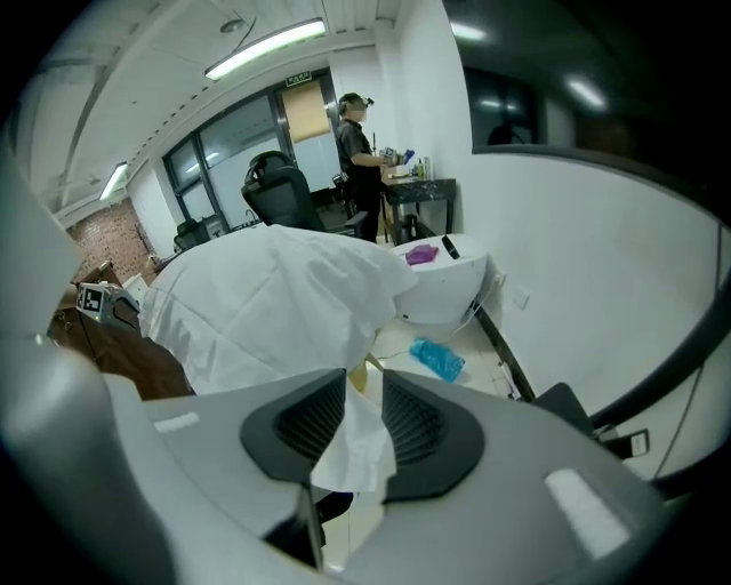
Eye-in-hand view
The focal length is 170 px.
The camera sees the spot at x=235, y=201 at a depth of two hundred forty-eight centimetres.
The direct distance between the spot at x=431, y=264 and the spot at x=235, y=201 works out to three hundred forty-three centimetres.
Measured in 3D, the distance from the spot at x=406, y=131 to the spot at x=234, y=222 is three hundred twenty-two centimetres.
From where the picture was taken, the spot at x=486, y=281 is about ninety-six centimetres away.
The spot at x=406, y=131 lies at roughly one hundred fifty-eight centimetres from the camera.
